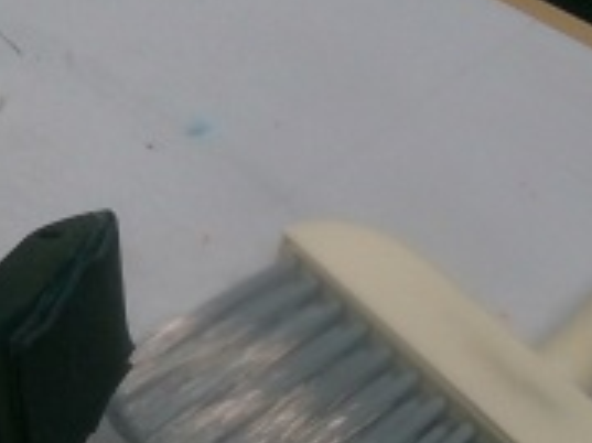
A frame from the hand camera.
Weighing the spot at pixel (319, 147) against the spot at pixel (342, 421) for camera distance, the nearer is the spot at pixel (342, 421).
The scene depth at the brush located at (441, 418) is 19.4 cm.
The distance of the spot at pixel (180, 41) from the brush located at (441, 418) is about 20.3 cm.
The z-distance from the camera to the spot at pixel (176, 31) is 32.4 cm.
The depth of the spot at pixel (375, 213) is 26.2 cm.
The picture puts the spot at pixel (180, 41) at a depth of 31.9 cm.
